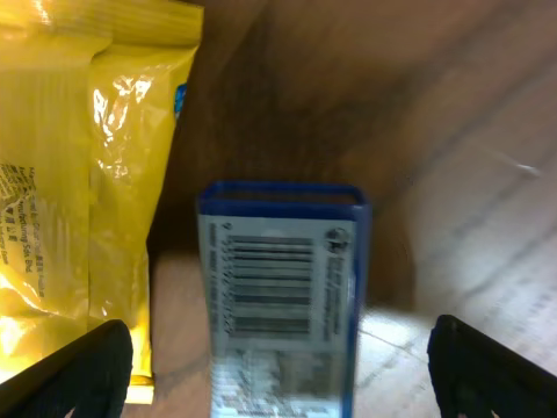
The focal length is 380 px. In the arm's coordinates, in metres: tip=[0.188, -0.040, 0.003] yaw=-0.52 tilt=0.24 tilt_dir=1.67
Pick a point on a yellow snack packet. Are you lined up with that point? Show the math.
Yellow snack packet: pixel (62, 71)
Going straight down, the gripper lands at: (275, 345)
Gap right in the image ≈ -0.048 m
Gap up in the image ≈ 0.066 m
Image right, in the arm's axes = (cos(yaw), sin(yaw)) = (cos(-0.52), sin(-0.52)) = (0.868, -0.497)
Image up, in the arm's axes = (-sin(yaw), cos(yaw)) = (0.497, 0.868)
Move = gap right × image right + gap up × image up = -0.048 × (0.868, -0.497) + 0.066 × (0.497, 0.868) = (-0.009, 0.081) m
Target = tip + move = (0.188, -0.040) + (-0.009, 0.081) = (0.179, 0.041) m
Distance to move = √((-0.009)² + 0.081²) = 0.081 m
Lined up (within 0.02 m)? 0.081 ≥ 0.02, so no
